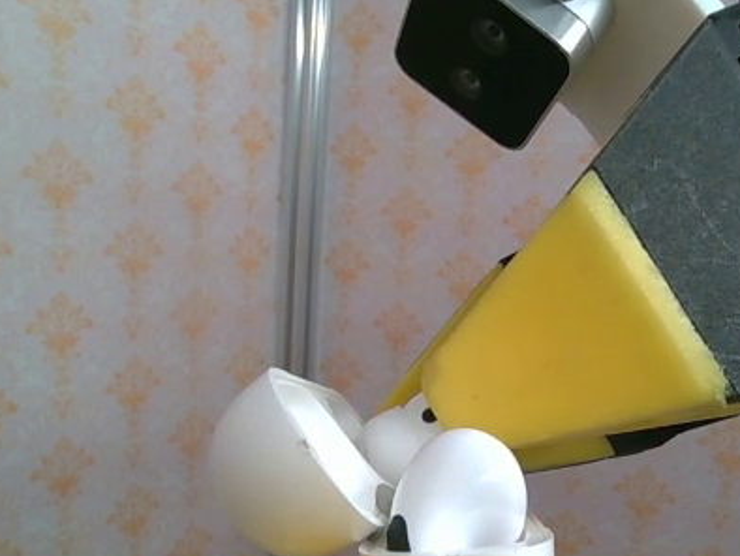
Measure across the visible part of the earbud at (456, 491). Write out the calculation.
Real span ≈ 1.4 cm
Edge pixels: (397, 491), (526, 491)
Span in pixels = 526 − 397 = 129 px
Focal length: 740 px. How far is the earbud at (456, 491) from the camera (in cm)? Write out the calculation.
Distance from the camera = focal length × real span / span in pixels = 740 × 1.4 / 129 = 8.0 cm
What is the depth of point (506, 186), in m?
0.727
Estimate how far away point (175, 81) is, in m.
0.667
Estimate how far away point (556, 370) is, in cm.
10.3
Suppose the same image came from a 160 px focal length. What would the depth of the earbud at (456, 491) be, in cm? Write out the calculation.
Distance from the camera = focal length × real span / span in pixels = 160 × 1.4 / 129 = 1.7 cm
